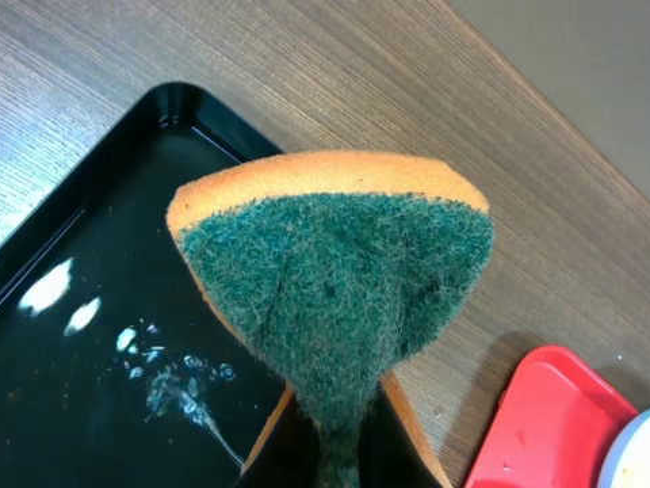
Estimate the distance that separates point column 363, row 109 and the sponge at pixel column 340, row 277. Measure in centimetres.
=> 29.2 cm
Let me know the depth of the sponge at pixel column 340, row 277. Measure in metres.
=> 0.071 m
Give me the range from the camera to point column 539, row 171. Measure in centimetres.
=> 39.8 cm
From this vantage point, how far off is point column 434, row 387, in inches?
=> 12.6 in
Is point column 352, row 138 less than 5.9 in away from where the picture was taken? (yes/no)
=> No
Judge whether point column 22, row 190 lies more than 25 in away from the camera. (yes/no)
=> No
